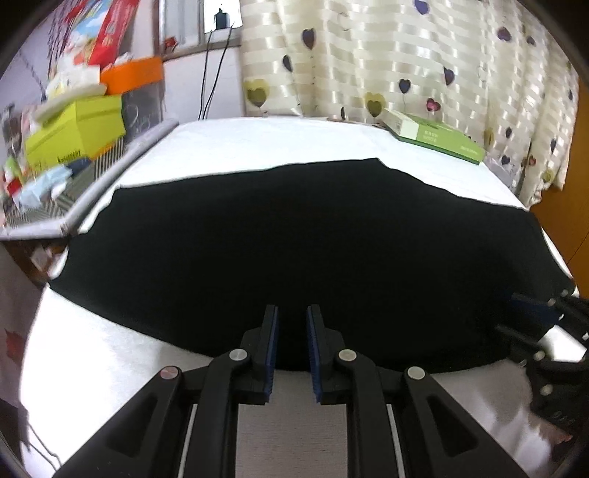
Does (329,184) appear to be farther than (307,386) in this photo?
Yes

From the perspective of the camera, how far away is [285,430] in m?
0.088

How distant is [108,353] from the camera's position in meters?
0.103

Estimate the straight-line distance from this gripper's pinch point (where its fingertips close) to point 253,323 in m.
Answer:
0.023

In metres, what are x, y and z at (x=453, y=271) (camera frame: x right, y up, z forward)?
(0.129, -0.015, 0.145)

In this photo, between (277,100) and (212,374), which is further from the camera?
(277,100)

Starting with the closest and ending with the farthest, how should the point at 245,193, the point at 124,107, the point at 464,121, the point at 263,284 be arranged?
the point at 263,284, the point at 245,193, the point at 124,107, the point at 464,121

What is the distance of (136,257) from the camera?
149mm

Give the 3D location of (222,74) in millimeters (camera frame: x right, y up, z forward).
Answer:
(-184, 483, 450)

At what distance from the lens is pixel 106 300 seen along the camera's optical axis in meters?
0.122

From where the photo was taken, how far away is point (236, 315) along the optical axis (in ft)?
0.408

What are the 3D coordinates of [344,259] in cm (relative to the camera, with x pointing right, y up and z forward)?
(3.6, -0.4, 14.9)

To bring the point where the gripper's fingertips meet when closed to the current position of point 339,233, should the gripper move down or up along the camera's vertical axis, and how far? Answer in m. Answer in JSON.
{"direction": "up", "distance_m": 0.049}

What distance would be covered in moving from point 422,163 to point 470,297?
0.902 ft

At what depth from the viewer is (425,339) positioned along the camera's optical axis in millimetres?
112

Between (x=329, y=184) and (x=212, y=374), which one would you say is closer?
(x=212, y=374)

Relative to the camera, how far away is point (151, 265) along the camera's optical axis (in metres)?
0.145

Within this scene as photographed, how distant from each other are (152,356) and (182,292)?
0.046 meters

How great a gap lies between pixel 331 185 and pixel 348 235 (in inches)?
2.73

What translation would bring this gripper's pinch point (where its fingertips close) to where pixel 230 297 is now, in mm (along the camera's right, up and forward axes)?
(-36, 8, 1)

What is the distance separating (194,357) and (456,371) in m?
0.166

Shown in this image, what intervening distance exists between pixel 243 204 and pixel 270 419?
0.158 meters

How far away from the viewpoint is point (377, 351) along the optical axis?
0.362ft

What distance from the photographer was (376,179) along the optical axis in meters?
0.219

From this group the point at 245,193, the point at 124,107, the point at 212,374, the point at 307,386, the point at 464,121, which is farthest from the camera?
the point at 464,121

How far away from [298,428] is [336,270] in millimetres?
98

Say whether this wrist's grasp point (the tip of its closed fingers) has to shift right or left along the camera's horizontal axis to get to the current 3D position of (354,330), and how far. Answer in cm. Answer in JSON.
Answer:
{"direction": "right", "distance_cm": 3.6}
